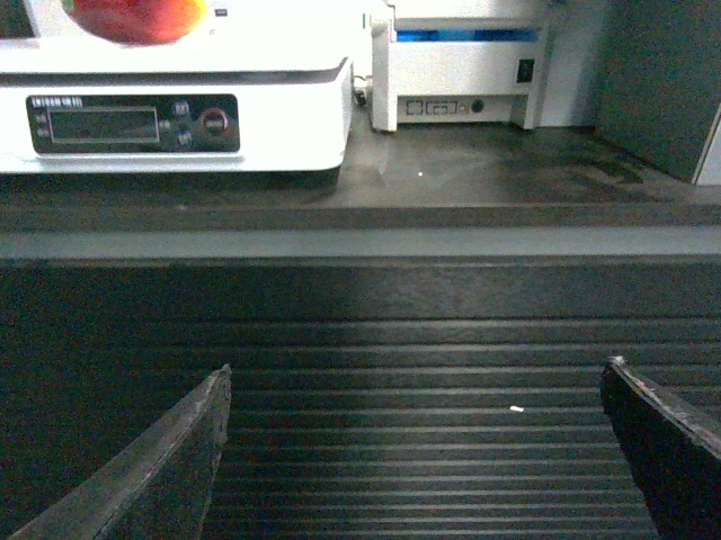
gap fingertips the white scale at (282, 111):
233 millimetres
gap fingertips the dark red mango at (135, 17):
369 millimetres
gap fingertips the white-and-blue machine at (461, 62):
414 millimetres
